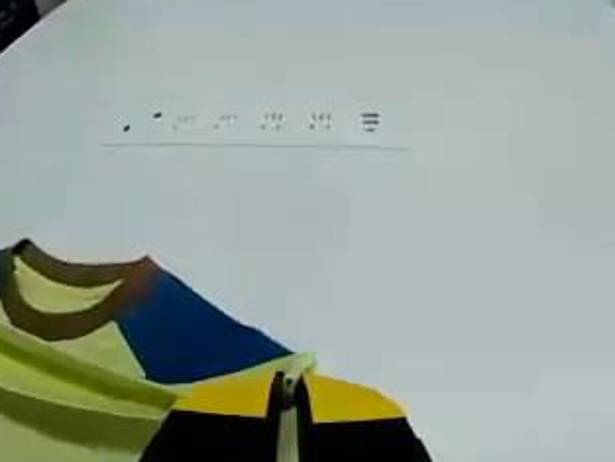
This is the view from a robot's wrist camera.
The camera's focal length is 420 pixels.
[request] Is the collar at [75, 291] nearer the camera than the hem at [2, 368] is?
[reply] No
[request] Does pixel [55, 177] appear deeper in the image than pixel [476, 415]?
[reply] Yes
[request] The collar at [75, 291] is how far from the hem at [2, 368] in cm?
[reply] 7.5 cm
